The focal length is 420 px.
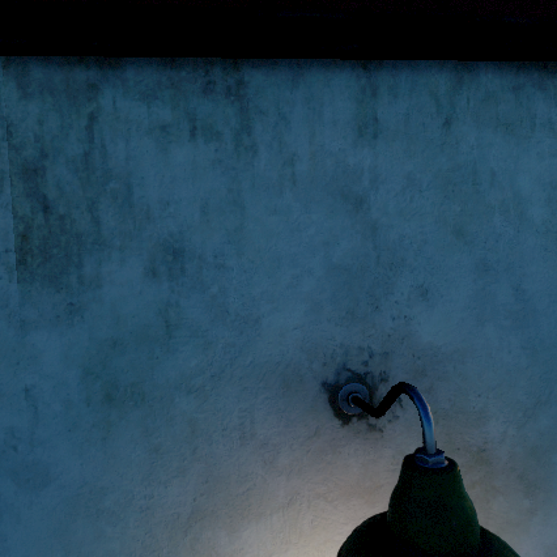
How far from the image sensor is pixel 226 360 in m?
1.43

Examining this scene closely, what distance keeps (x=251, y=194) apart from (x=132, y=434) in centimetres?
92

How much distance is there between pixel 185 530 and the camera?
138cm

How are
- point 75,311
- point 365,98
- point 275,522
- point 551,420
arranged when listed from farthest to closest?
point 551,420 > point 365,98 > point 275,522 > point 75,311

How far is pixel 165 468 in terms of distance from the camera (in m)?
1.38

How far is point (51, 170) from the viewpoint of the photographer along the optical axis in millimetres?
1341

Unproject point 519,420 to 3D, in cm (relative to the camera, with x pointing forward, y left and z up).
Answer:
(163, -91, -54)

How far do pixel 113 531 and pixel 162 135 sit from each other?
1.36 metres

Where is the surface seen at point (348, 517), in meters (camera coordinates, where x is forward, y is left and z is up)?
(1.49, -0.25, -0.87)

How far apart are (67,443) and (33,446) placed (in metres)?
0.11

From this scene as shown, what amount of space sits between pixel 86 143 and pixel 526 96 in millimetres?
1583

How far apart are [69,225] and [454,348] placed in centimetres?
143

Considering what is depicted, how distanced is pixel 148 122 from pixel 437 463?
1.32 meters

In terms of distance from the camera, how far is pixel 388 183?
156 cm

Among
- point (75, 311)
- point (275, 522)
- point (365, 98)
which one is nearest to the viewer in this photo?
point (75, 311)

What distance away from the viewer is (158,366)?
138cm

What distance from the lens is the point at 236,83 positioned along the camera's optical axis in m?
1.47

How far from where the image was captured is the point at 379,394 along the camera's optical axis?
153 centimetres

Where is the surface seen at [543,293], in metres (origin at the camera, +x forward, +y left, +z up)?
(1.66, -0.99, -0.06)

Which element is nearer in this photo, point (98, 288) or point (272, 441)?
point (98, 288)

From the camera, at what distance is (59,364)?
132cm

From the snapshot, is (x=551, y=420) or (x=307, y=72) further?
(x=551, y=420)

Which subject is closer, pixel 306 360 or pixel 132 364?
pixel 132 364
